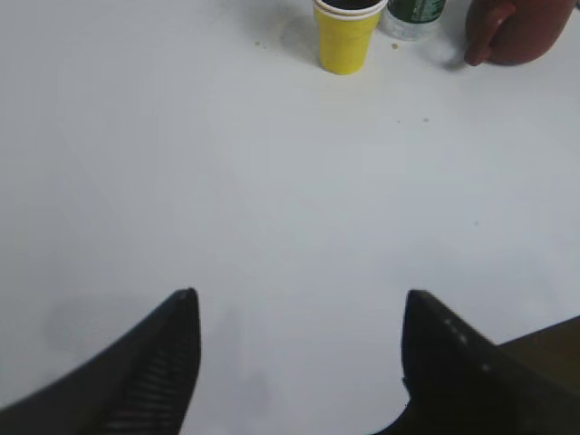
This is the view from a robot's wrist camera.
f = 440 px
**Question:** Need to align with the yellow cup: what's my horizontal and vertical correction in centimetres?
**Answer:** Approximately 4.5 centimetres right and 7.4 centimetres up.

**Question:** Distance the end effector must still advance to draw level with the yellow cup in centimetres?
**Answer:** Close to 32.8 centimetres.

